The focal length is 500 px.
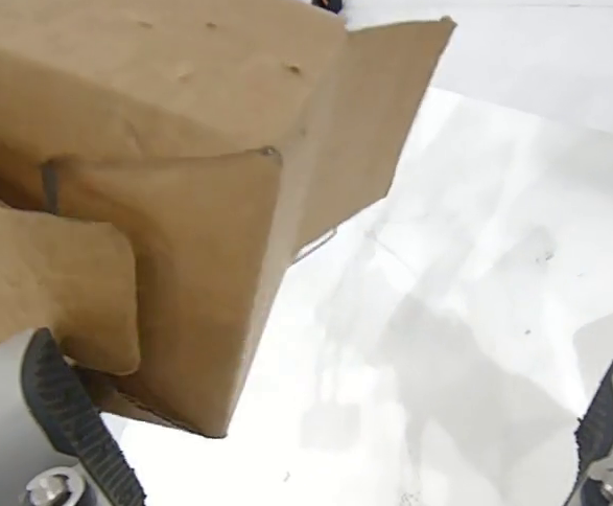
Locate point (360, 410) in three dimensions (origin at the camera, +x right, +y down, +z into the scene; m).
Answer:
(0.043, 0.125, 0.388)

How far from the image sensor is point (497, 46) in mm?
1582

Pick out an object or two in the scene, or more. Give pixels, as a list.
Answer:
- carton [54,138]

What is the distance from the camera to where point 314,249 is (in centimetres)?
53.2

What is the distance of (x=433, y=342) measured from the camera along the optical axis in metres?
0.367

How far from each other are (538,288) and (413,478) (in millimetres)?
157

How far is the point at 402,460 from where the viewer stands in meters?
0.337

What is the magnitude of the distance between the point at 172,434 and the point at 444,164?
16.65 inches

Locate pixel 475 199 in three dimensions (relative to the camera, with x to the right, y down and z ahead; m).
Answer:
(0.136, -0.044, 0.402)

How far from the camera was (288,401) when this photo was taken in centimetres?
45.5

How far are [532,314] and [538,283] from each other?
22mm

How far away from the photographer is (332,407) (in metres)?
0.412

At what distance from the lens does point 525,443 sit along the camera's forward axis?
0.279 m

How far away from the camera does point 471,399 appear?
0.321 m

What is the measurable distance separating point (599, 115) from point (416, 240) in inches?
40.52
